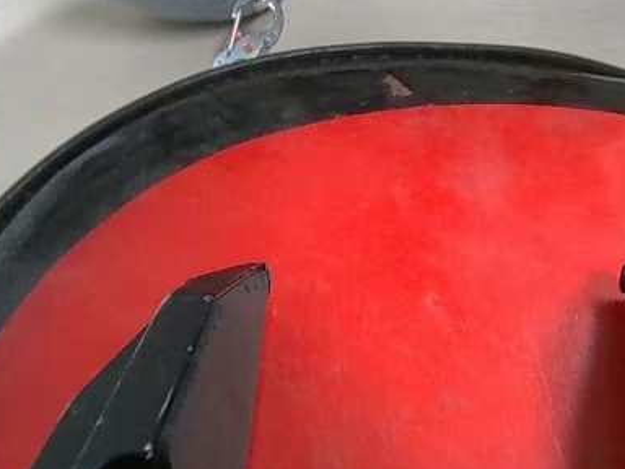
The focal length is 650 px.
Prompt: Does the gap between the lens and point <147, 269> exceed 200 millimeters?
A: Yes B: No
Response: B: No

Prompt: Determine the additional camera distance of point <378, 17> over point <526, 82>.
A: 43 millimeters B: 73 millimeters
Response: A: 43 millimeters

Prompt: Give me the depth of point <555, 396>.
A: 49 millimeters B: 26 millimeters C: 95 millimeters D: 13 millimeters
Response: C: 95 millimeters

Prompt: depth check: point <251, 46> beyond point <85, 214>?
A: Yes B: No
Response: A: Yes

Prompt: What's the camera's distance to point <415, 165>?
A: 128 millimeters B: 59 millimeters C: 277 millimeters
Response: A: 128 millimeters

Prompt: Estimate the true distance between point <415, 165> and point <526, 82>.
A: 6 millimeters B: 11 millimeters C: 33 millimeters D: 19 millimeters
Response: C: 33 millimeters

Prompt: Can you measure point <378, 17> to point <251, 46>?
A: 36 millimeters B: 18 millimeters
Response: A: 36 millimeters

